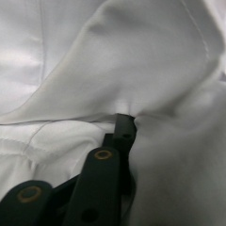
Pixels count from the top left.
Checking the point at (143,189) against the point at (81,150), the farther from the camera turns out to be the point at (81,150).
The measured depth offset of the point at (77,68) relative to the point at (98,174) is 3.8 cm.
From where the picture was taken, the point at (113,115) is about 11.8 cm away.
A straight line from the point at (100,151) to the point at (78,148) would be 3.8 cm long.
